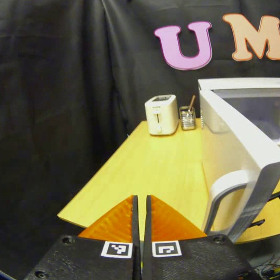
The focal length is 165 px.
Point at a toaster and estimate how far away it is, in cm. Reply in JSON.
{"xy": [162, 114], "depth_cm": 66.4}
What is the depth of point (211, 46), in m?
0.687
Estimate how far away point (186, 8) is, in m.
0.630
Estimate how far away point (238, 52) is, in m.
0.644
